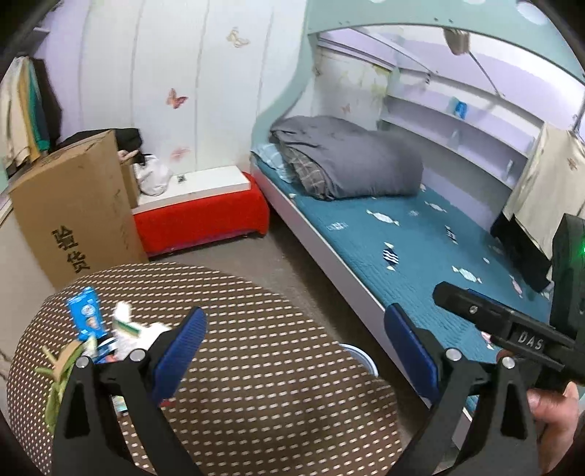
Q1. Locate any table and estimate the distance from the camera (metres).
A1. [256, 366], 0.22m

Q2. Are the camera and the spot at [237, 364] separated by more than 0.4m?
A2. no

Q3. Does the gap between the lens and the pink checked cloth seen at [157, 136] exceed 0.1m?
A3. pink checked cloth not visible

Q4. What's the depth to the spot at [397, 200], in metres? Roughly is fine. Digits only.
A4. 1.24

